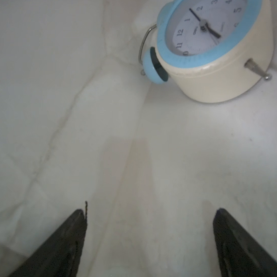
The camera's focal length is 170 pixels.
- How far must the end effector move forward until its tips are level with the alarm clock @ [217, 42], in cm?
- Approximately 7 centimeters.
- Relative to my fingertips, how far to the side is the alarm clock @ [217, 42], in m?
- 0.05 meters right or so.
